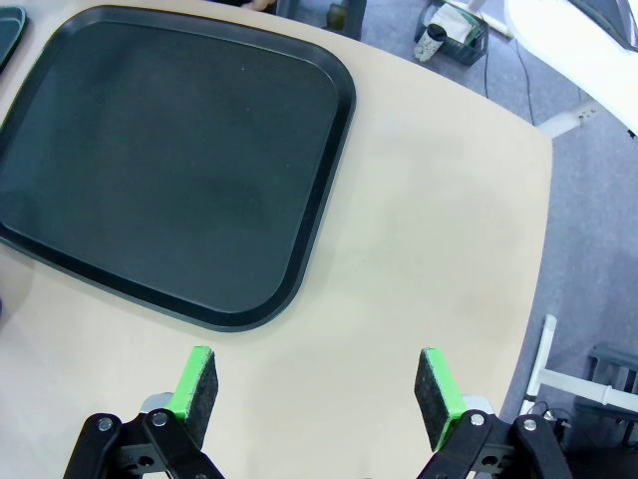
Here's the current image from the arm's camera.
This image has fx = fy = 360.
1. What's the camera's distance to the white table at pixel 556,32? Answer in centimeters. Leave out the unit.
37.8
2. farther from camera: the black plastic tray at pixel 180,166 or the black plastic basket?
black plastic basket
